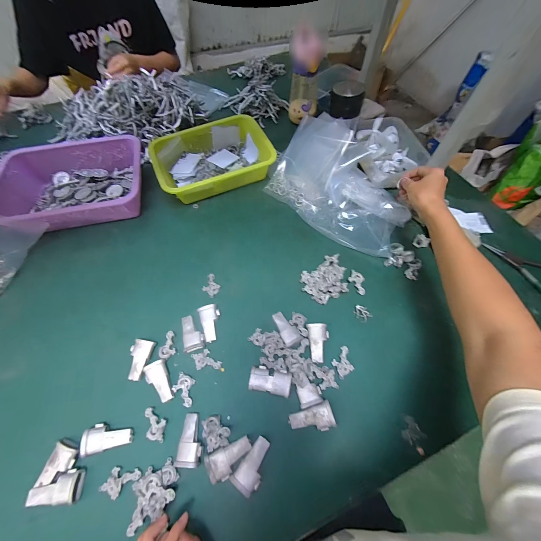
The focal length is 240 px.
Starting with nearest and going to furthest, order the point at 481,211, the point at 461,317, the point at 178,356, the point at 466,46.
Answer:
the point at 461,317 < the point at 178,356 < the point at 481,211 < the point at 466,46

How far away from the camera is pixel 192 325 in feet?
1.407

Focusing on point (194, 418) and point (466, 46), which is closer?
point (194, 418)

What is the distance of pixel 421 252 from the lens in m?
0.496

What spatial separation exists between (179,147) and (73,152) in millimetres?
303

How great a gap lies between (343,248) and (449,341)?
0.241 metres

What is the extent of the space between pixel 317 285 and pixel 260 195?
0.898ft

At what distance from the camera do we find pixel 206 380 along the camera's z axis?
1.287 ft

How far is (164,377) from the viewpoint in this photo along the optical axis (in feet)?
1.269

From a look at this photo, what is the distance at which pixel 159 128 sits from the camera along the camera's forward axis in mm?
626

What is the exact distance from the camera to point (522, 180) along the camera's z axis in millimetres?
1091

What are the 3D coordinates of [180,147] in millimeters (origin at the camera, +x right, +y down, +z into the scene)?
(-223, -304, 593)

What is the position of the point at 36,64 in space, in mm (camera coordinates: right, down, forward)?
(-762, -671, 779)

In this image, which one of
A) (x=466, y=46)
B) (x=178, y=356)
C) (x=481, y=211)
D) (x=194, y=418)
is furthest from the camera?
(x=466, y=46)

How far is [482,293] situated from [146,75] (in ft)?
2.837

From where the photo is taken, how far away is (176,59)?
35.72 inches

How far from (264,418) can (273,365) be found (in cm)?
7.7

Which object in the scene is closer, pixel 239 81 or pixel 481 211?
pixel 481 211

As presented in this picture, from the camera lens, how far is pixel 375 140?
0.614 metres

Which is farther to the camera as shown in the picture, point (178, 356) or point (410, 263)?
point (410, 263)

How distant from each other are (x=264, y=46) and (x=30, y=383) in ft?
6.748

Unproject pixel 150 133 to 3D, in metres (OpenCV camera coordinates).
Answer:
(-0.313, -0.357, 0.624)

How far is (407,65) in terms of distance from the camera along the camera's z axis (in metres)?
1.872
